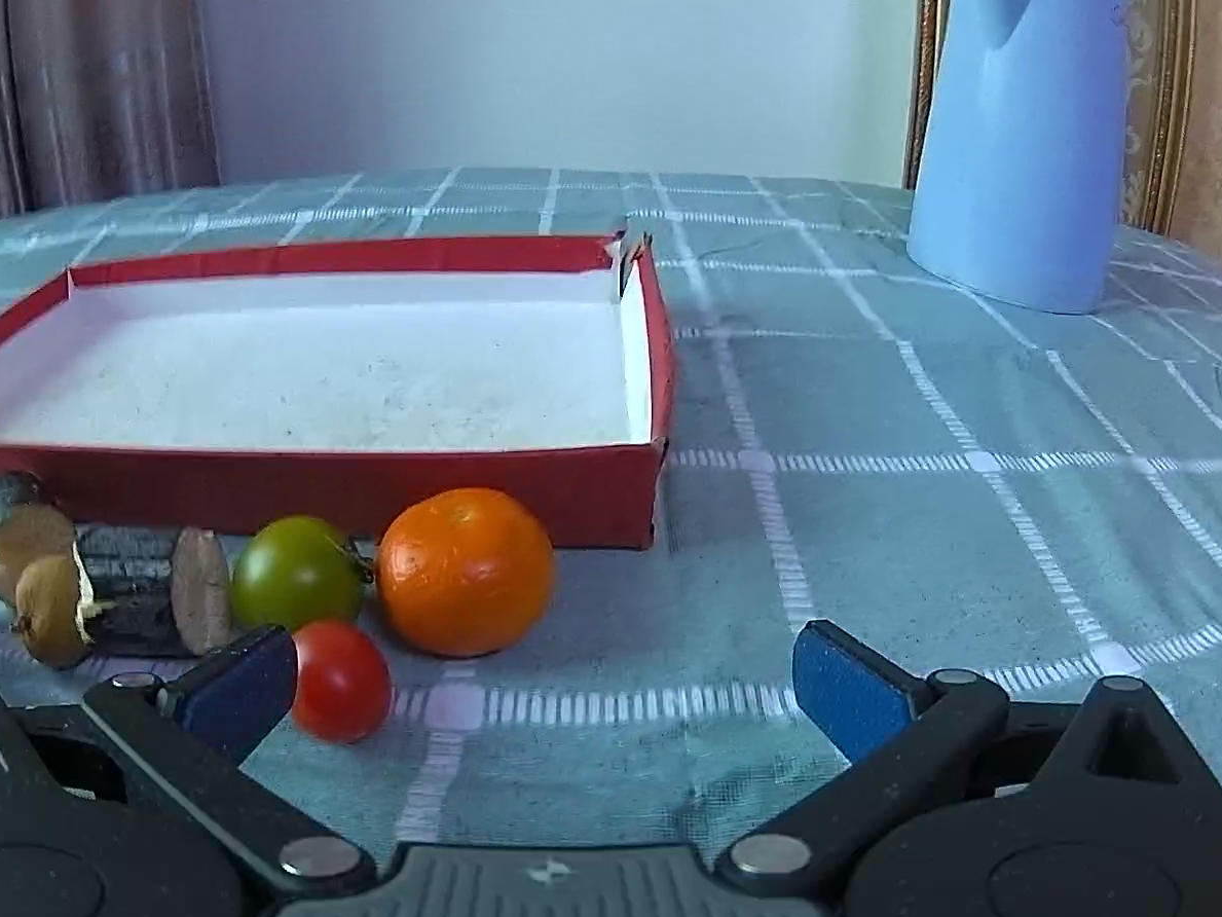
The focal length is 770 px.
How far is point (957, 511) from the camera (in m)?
0.234
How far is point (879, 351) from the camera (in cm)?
33.9
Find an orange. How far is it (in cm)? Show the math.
Position in the image: (466, 566)
Edges: (379, 594), (552, 551)
Span in the image = √((552 − 379)² + (594 − 551)²) = 178 px
Real span ≈ 4.3 cm
Distance = focal length × real span / span in the image = 770 × 4.3 / 178 = 18.6 cm
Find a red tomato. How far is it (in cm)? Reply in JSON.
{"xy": [340, 701], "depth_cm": 15.5}
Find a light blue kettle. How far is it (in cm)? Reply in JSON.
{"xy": [1020, 181], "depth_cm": 38.6}
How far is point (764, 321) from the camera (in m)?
0.369
